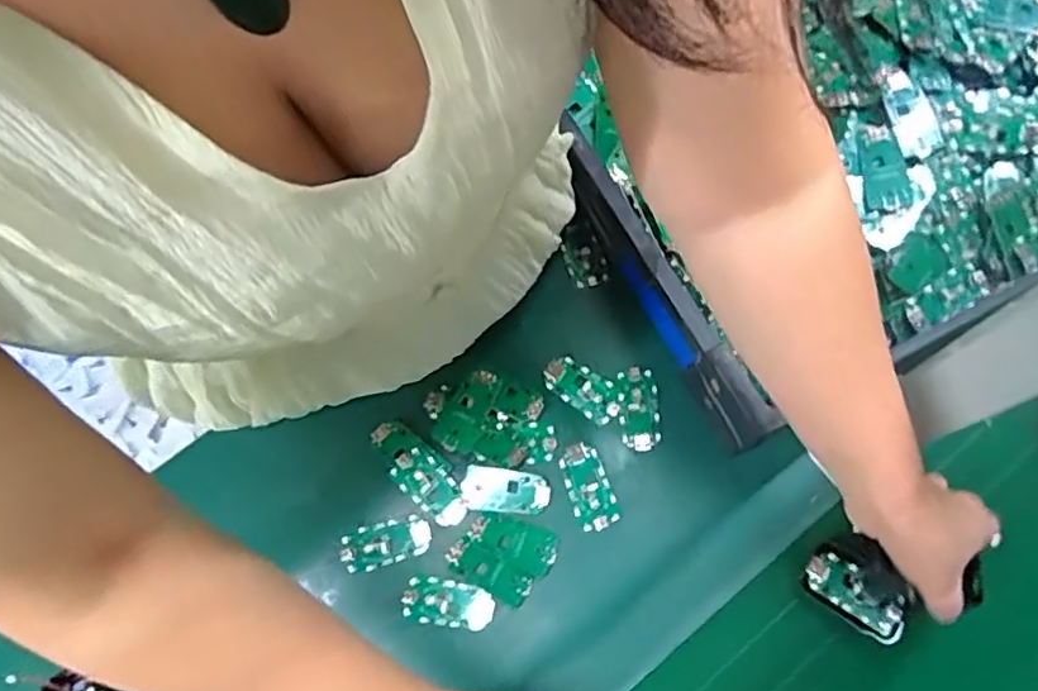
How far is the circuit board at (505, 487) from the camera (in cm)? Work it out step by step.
Opposite edges: (460, 486), (550, 496)
Actual size ~ 6.7 cm
Size in the image = sqrt((550 - 460)**2 + (496 - 486)**2) = 91 px
Focal length ~ 710 px
Depth = focal length * actual size / size in the image = 710 * 6.7 / 91 = 52.3 cm
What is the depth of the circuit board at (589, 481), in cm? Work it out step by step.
Opposite edges: (570, 444), (605, 529)
Actual size ~ 6.8 cm
Size in the image = sqrt((605 - 570)**2 + (529 - 444)**2) = 92 px
Depth = focal length * actual size / size in the image = 710 * 6.8 / 92 = 52.5 cm
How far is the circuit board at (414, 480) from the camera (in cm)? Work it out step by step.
Opposite edges: (376, 428), (465, 517)
Actual size ~ 9.3 cm
Size in the image = sqrt((465 - 376)**2 + (517 - 428)**2) = 126 px
Depth = focal length * actual size / size in the image = 710 * 9.3 / 126 = 52.4 cm
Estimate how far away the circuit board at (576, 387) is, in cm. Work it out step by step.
Opposite edges: (548, 363), (619, 414)
Actual size ~ 6.7 cm
Size in the image = sqrt((619 - 548)**2 + (414 - 363)**2) = 87 px
Depth = focal length * actual size / size in the image = 710 * 6.7 / 87 = 54.7 cm
